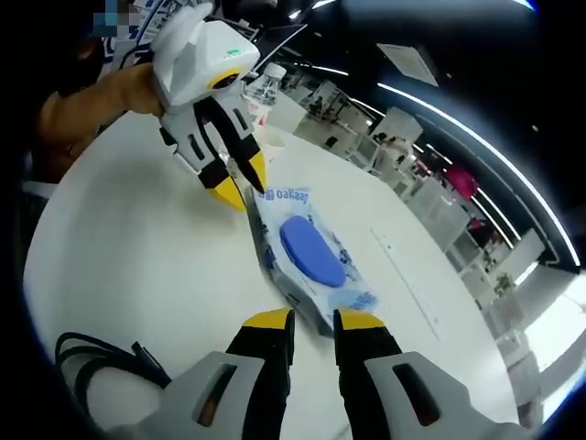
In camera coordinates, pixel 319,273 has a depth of 21 cm.
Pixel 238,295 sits 16 cm from the camera.
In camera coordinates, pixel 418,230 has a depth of 74 cm.
